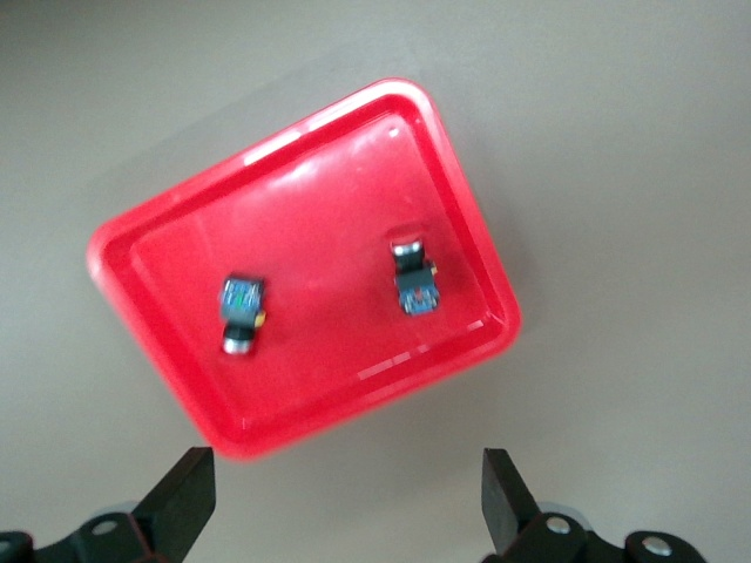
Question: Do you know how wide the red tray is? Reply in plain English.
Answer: My estimate is 12.8in.

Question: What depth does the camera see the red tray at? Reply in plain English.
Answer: Maybe 16.4in.

